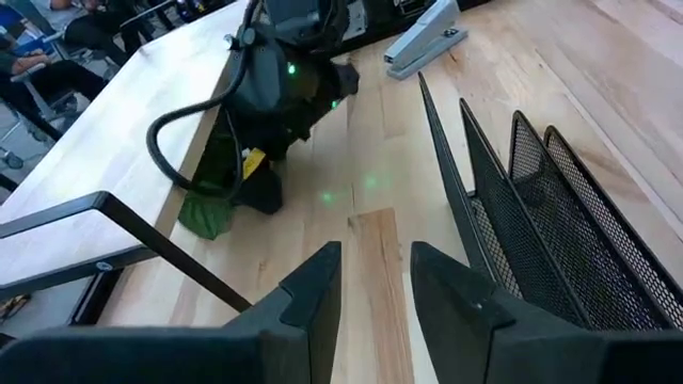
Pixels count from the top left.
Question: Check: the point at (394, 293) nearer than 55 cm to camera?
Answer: Yes.

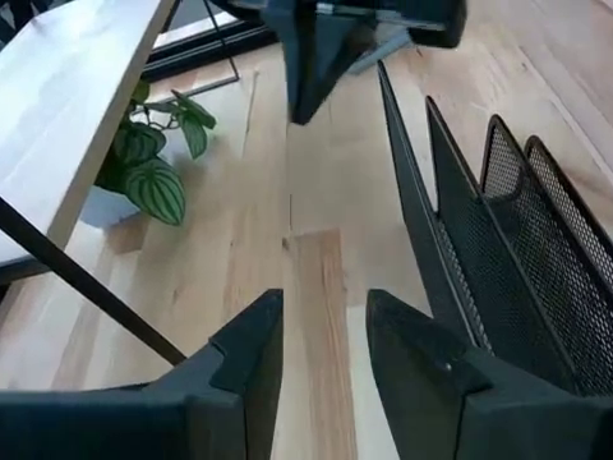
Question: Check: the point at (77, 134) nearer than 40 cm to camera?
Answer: Yes.

